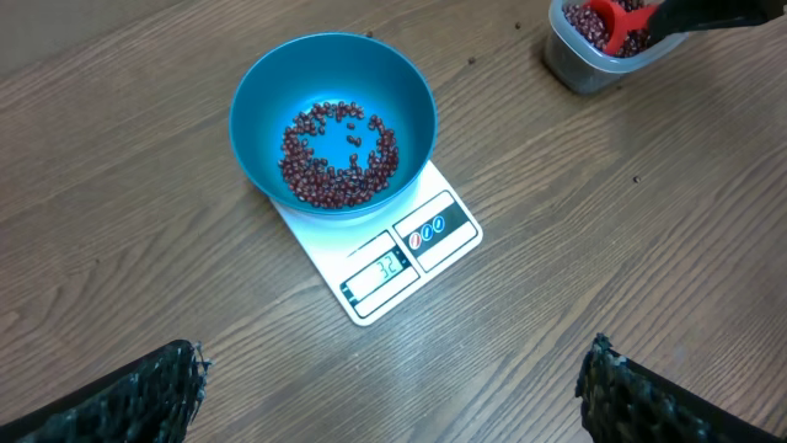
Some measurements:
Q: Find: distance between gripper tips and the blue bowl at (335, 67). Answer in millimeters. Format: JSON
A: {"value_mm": 332}
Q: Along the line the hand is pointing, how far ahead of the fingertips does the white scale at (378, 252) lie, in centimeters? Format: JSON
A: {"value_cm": 25.3}
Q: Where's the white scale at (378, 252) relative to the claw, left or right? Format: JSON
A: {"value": "left"}
